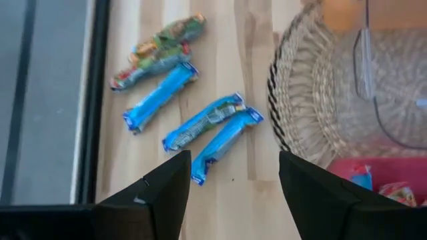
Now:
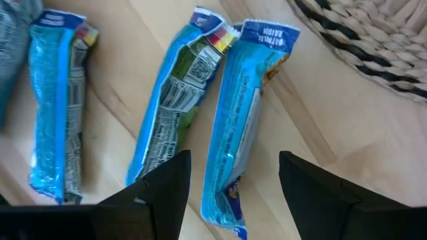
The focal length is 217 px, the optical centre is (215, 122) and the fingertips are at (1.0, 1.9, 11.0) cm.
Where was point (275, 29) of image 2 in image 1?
[257, 114]
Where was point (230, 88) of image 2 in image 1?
[232, 123]
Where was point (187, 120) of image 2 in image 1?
[209, 126]
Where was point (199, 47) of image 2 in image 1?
[231, 104]
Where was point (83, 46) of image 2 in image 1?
[190, 79]
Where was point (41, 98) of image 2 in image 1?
[163, 86]
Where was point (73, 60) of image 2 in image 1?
[184, 82]
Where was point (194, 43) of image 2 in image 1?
[230, 102]
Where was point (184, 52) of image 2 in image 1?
[225, 103]
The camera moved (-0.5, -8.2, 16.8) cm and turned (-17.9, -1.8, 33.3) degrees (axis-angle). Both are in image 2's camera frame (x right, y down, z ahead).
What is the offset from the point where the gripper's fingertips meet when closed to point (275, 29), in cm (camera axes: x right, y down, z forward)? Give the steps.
Same point in image 1: (257, 114)
Lens distortion: small
Corrected for the turn = (257, 114) rotated by (17.9, 1.8, -33.3) degrees = (235, 20)
Shift in x = 235 - 275 = -40 px
Pixels from centre = 235 - 215 = 20 px
Depth = (focal length * move right - pixels from centre * move ahead) / shift = (217 * (-0.5) - 20 * 16.8) / (-40) = (-108.5 - 336) / (-40) = -444.5 / (-40) = 11.1 cm
Right of the camera = (x - centre x) * depth / focal length = (275 - 215) * 11.1 / 217 = 3.1 cm
Down from the camera = (y - centre y) * depth / focal length = (29 - 122) * 11.1 / 217 = -4.8 cm
Offset = (right, down, depth) - fingertips = (3.1, -4.8, 11.1) - (1.0, 1.9, 11.0) = (2.1, -6.7, 0.1) cm
Between the fingers? no
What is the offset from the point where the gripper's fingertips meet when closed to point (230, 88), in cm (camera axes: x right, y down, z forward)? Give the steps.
Same point in image 1: (232, 123)
Lens distortion: small
Corrected for the turn = (232, 123) rotated by (17.9, 1.8, -33.3) degrees = (217, 45)
Shift in y = 45 - 88 = -43 px
Pixels from centre = 45 - 122 = -77 px
Depth = (focal length * move down - pixels from centre * move ahead) / shift = (217 * (-8.2) - (-77) * 16.8) / (-43) = (-1779.4 - (-1293.6)) / (-43) = -485.8 / (-43) = 11.3 cm
Right of the camera = (x - centre x) * depth / focal length = (230 - 215) * 11.3 / 217 = 0.8 cm
Down from the camera = (y - centre y) * depth / focal length = (88 - 122) * 11.3 / 217 = -1.8 cm
Offset = (right, down, depth) - fingertips = (0.8, -1.8, 11.3) - (1.0, 1.9, 11.0) = (-0.2, -3.7, 0.3) cm
Between the fingers? no
